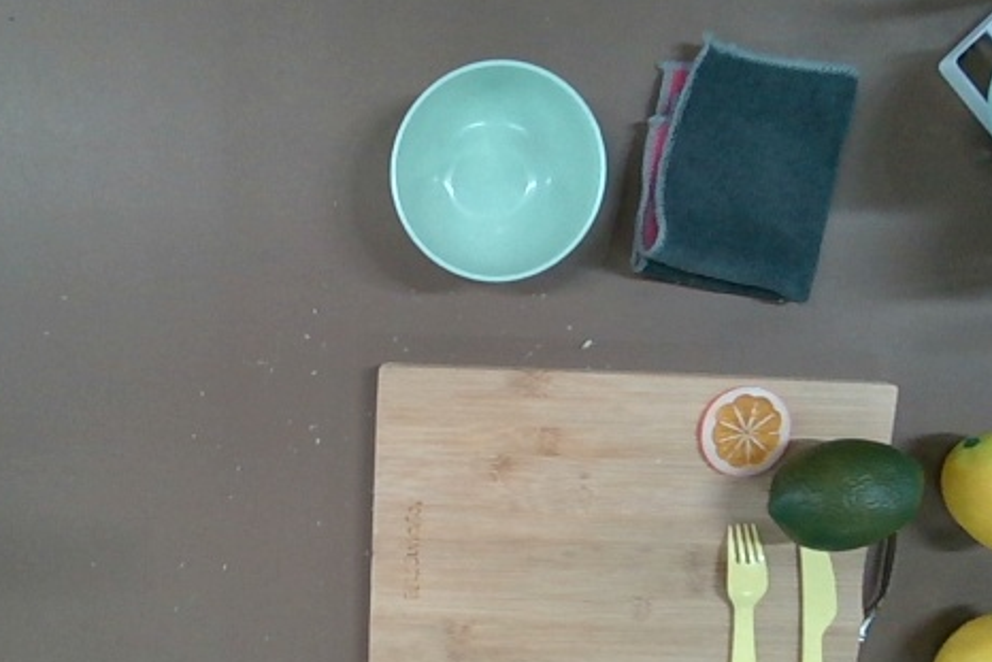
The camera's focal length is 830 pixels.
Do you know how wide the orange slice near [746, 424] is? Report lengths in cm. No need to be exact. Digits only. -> 6
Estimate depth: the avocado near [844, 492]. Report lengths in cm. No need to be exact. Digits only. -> 47
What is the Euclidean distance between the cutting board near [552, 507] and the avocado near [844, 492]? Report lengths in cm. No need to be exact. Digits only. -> 17
